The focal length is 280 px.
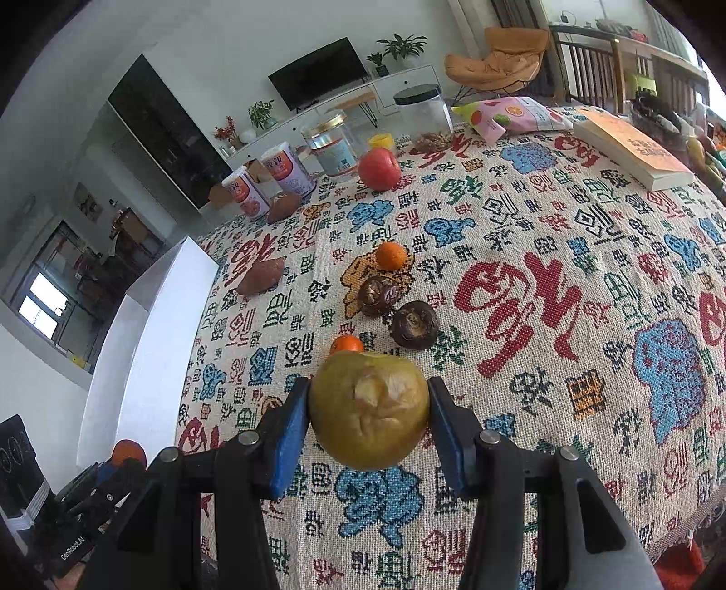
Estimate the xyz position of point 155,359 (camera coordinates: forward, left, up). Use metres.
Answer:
(0.322, 0.313, -0.069)

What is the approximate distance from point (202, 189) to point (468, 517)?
374.4 centimetres

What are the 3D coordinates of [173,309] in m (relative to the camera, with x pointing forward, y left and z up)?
(0.383, 0.320, 0.006)

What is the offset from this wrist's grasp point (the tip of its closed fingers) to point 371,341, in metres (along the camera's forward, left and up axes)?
(0.139, -0.003, 0.008)

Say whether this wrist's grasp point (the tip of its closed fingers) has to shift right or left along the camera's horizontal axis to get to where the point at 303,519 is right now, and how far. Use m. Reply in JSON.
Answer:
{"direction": "left", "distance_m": 0.056}

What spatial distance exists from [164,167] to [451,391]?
3852mm

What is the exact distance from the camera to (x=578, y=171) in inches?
10.54

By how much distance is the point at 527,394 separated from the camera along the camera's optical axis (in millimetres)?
181

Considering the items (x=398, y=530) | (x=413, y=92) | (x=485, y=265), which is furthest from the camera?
(x=413, y=92)

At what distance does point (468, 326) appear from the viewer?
0.23 meters

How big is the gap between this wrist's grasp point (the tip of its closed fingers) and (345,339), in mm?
123

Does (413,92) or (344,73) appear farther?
(344,73)

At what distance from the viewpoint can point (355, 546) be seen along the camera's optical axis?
6.38 inches

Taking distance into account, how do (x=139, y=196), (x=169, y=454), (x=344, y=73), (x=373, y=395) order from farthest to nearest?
1. (x=139, y=196)
2. (x=344, y=73)
3. (x=373, y=395)
4. (x=169, y=454)

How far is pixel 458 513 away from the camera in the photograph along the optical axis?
0.15 m

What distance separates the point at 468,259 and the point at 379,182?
201 mm

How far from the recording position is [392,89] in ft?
6.47

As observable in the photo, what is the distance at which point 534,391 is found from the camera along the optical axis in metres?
0.18

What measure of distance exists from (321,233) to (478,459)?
391mm

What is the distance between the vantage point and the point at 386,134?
17.73 inches

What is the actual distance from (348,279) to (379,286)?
0.07 m

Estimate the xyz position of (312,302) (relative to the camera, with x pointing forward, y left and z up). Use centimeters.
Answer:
(33.2, 6.6, 1.2)

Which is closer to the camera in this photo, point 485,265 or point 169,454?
point 169,454

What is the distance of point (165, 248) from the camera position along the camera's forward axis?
3195 millimetres

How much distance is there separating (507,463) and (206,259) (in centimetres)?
57.8

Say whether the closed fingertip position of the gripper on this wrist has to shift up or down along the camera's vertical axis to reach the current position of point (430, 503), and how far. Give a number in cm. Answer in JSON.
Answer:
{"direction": "down", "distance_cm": 10.2}

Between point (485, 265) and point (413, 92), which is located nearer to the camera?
point (485, 265)
